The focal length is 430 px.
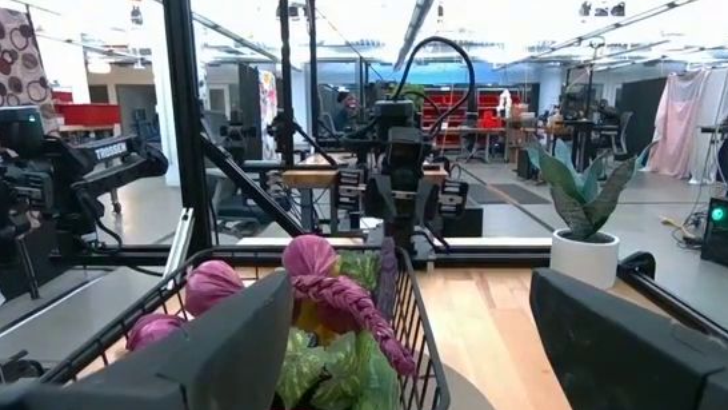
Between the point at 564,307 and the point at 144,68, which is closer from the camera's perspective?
the point at 564,307

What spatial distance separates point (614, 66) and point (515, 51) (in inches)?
48.04

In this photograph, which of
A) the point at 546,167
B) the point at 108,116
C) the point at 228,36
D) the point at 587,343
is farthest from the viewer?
the point at 228,36

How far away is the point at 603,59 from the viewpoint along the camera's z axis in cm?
510.1

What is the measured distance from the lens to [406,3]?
4.89 meters

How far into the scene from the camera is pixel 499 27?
16.487 ft

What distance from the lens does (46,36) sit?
4.08 m

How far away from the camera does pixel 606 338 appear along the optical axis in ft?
0.25

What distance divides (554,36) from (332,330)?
559.4 centimetres

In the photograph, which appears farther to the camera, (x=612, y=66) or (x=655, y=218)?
(x=612, y=66)

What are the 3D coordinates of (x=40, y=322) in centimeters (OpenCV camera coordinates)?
(-178.8, 65.2, 242.6)

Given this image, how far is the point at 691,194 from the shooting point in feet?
17.07

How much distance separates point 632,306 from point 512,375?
15.68 inches

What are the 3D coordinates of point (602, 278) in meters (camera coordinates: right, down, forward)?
(0.365, 0.112, 0.643)

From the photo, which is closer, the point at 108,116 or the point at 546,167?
the point at 546,167

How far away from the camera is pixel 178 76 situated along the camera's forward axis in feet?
2.39

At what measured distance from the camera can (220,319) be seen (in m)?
0.08

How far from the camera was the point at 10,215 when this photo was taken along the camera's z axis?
0.65 m

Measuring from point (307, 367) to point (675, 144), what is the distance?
20.274 feet

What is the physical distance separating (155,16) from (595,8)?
4869 mm

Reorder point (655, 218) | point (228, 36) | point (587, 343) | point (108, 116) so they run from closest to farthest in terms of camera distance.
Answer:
point (587, 343)
point (108, 116)
point (655, 218)
point (228, 36)

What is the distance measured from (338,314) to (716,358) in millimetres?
307

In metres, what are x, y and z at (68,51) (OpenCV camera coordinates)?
(-2.831, -1.468, 4.269)
